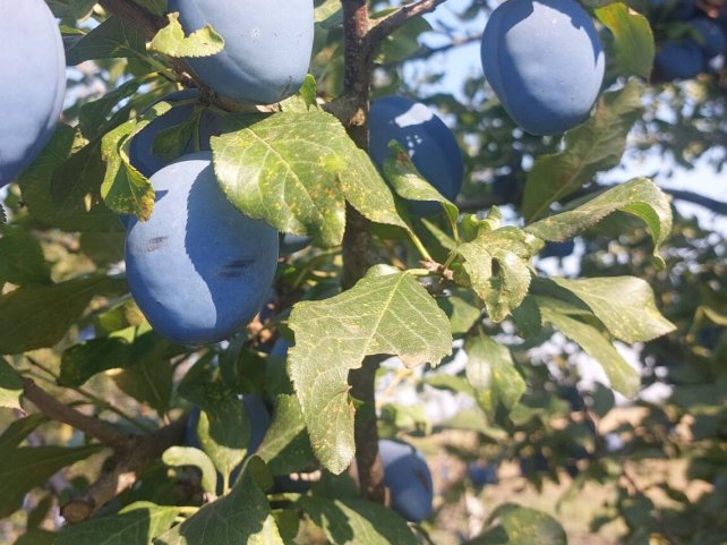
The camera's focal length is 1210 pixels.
How wide is the leaf with spots @ column 351, row 341, for grasping purposes (centimetres)? Roughly is fine. Don't use digits. -> Four centimetres
For this image, determine the depth of the leaf with spots @ column 351, row 341. Measure in centimetres. Roughly is fine. Don't use digits. -> Twenty-nine centimetres
